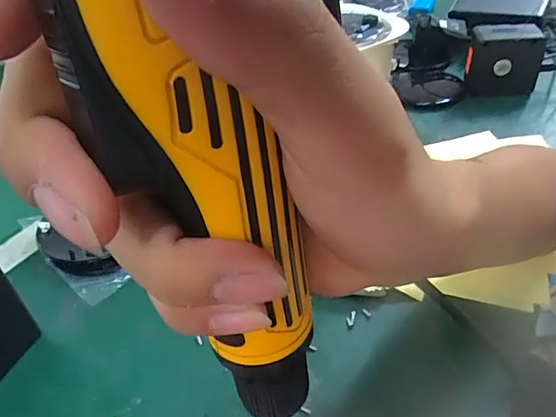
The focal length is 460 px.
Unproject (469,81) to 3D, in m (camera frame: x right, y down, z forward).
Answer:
(0.240, -0.158, 0.561)

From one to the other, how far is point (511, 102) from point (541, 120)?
0.160 feet

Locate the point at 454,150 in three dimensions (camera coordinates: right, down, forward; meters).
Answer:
(0.197, -0.065, 0.504)

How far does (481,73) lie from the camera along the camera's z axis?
0.55m

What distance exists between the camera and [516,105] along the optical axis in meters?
0.55

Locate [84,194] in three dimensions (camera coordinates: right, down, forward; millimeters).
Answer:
(-34, -2, 83)

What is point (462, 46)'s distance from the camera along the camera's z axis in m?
0.63

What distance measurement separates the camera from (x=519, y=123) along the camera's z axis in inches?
20.28

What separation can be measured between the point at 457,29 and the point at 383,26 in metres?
0.19

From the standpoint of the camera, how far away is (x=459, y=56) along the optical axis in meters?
0.63

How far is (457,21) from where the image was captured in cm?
63.0

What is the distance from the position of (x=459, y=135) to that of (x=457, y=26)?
219 mm

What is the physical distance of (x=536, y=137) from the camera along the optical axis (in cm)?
49.1

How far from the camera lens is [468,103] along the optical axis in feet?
1.81

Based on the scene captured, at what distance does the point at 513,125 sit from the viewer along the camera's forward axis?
515 mm

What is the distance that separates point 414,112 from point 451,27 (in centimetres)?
17.5
